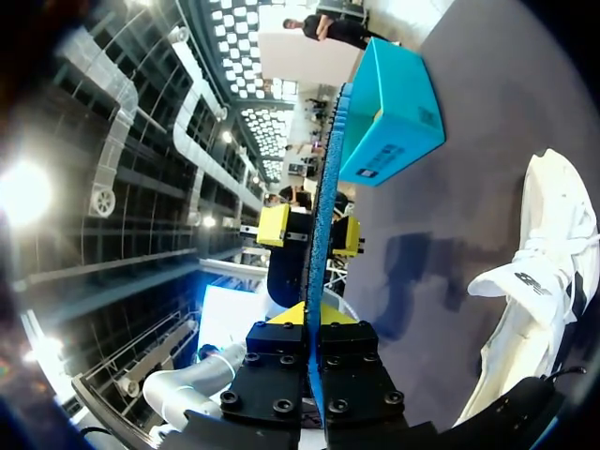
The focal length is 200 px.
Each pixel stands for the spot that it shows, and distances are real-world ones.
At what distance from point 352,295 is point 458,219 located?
0.57 meters

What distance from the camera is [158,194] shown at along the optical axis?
4325 millimetres

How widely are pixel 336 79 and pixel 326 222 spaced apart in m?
6.51

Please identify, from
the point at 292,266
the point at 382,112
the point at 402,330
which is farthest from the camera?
the point at 402,330

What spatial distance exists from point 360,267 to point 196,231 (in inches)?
280.67

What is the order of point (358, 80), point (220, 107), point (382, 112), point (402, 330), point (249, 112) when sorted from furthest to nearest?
1. point (249, 112)
2. point (220, 107)
3. point (358, 80)
4. point (402, 330)
5. point (382, 112)

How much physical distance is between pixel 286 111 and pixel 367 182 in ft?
24.79

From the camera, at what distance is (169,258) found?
5.03 metres

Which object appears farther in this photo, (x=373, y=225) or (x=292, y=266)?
(x=373, y=225)

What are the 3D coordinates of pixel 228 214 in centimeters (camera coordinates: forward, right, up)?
(776.9, -358.4, 68.8)

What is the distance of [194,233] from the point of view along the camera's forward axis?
6203 mm

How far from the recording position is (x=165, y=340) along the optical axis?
424.0cm

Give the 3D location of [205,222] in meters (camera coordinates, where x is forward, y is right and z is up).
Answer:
(6.673, -4.060, 0.297)

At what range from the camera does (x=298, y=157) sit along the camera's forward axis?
7524 mm

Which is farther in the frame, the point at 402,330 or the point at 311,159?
the point at 311,159

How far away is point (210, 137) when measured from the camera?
600.0 centimetres

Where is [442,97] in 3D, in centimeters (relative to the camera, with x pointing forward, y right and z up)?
(27.2, 26.5, 27.3)

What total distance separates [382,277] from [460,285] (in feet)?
0.93

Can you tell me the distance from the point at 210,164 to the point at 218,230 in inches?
104.01

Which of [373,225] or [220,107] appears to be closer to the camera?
[373,225]

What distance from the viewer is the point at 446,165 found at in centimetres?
28.9

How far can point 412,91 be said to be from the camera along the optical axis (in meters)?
0.28

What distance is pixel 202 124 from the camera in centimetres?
530.1
